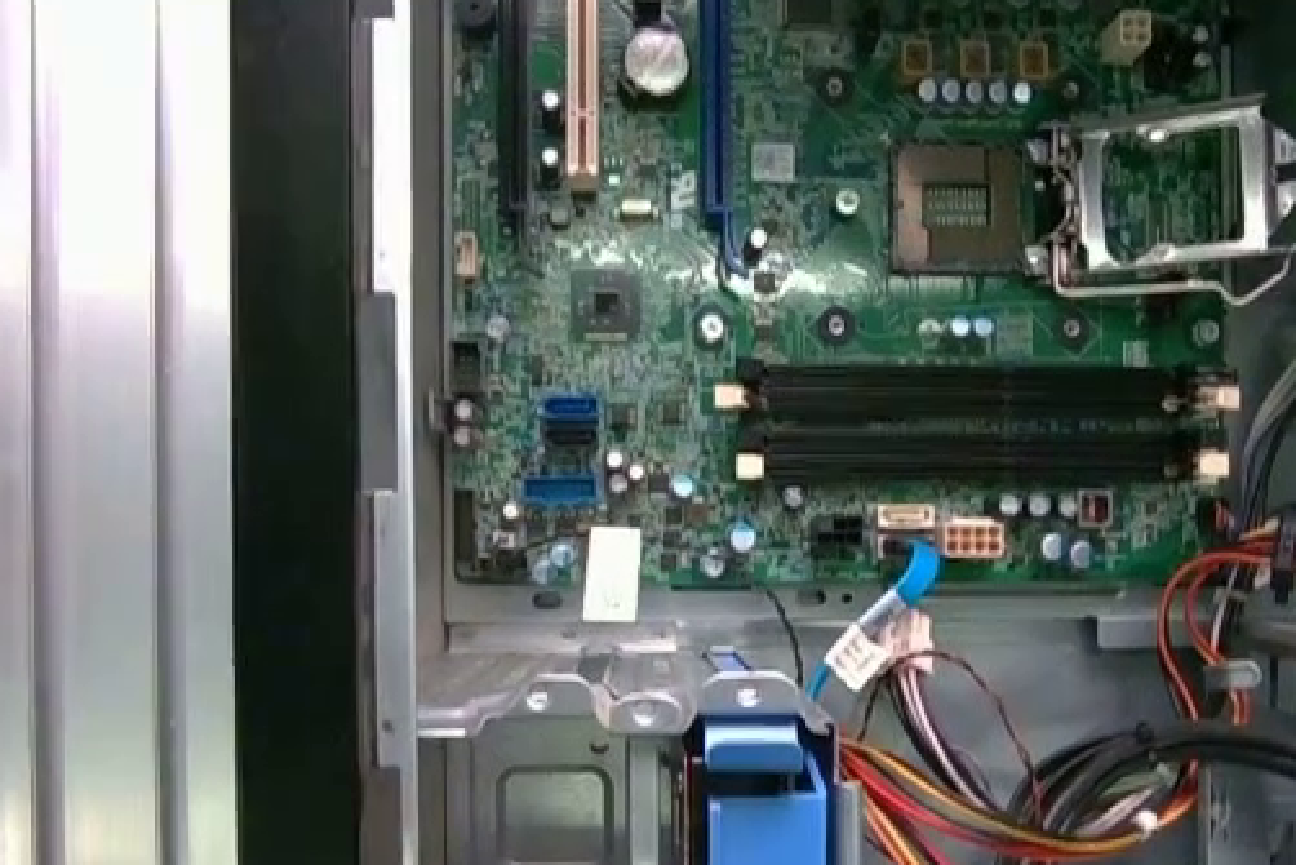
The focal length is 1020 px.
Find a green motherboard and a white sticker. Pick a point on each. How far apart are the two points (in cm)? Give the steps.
Green motherboard: pixel (837, 282), depth ≈ 31.8 cm
White sticker: pixel (607, 574), depth ≈ 25.7 cm
Offset in the image plane ≈ 11.2 cm
Depth offset = 31.8 - 25.7 = 6.1 cm
Straight-line distance = √(offset in the image plane² + depth offset²) = √(11.2² + 6.1²) = 12.8 cm
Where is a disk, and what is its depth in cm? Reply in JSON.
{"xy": [760, 827], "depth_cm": 17.8}
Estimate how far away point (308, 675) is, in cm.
15.9
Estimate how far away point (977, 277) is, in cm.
32.0
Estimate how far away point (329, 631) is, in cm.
15.9
